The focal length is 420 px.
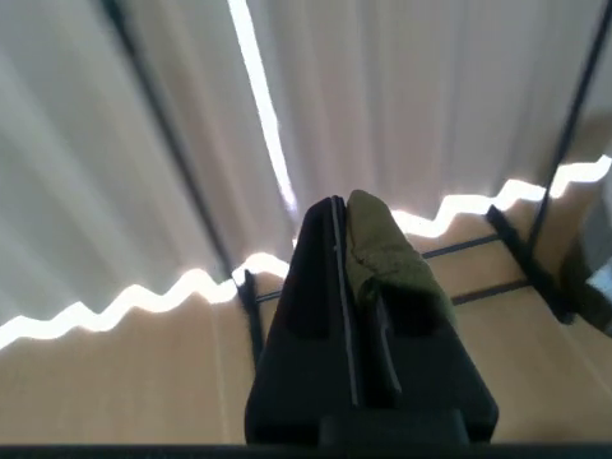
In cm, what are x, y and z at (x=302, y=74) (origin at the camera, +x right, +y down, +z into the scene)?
(-0.8, -31.0, 83.2)

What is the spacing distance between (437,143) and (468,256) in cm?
33.6

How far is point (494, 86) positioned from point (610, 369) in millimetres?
682

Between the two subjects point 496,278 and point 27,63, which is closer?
point 27,63

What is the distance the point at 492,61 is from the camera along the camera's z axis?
2.980 feet

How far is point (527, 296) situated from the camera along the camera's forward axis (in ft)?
3.405

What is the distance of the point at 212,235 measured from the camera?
0.820m

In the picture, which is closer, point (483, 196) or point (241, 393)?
point (241, 393)

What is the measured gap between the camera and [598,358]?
0.920 meters

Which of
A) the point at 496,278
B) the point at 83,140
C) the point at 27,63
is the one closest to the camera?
the point at 27,63

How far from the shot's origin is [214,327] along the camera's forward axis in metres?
1.124

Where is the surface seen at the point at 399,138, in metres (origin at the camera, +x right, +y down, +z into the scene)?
(0.224, -0.221, 1.004)

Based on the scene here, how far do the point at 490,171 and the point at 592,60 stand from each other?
0.466m

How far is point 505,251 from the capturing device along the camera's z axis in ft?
3.709

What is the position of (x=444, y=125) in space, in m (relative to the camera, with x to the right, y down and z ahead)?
(0.324, -0.246, 0.979)

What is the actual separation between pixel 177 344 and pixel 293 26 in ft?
2.692

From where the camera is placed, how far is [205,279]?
3.932 feet

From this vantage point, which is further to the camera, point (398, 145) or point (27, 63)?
point (398, 145)

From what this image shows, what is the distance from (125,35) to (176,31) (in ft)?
0.817

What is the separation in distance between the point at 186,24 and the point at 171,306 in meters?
0.753

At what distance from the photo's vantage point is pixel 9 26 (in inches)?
25.81

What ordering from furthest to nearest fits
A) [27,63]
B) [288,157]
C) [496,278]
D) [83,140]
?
[496,278] → [288,157] → [83,140] → [27,63]

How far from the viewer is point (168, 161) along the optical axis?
88.9 centimetres
